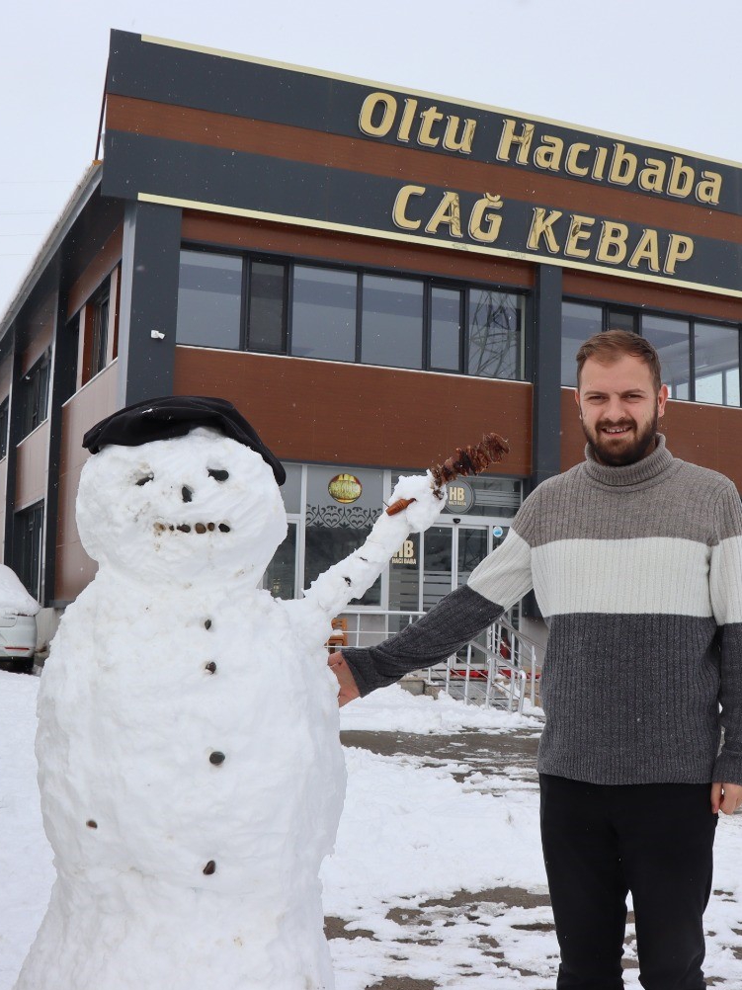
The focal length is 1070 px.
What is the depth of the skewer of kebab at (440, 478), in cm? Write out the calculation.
Edge pixels: (387, 513), (503, 438)
Real size ≈ 35.1 cm
Size in pixels = √((503 - 387)² + (513 - 438)²) = 138 px
Depth = focal length · real size / size in pixels = 1070 · 35.1 / 138 = 272.2 cm
